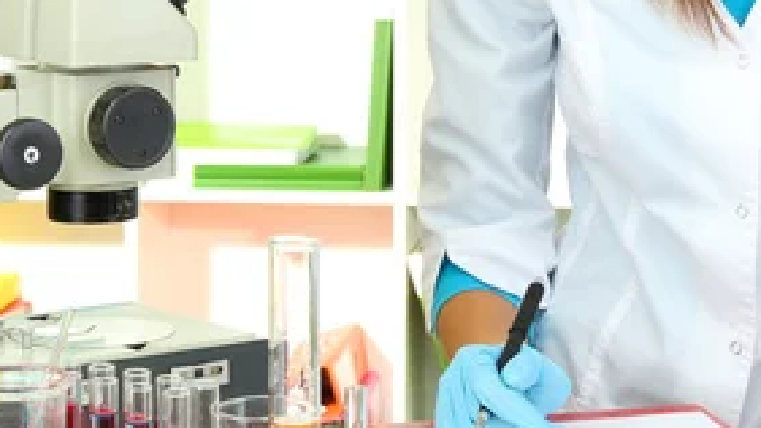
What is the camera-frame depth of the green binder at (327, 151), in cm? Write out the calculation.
Edges: (192, 170), (392, 168)
True size parallel to the image plane ≈ 32.3 cm
Size in the image = √((392 − 192)² + (170 − 168)²) = 200 px
Focal length ≈ 2140 px
Distance from the camera = focal length × true size / size in the image = 2140 × 32.3 / 200 = 345.6 cm
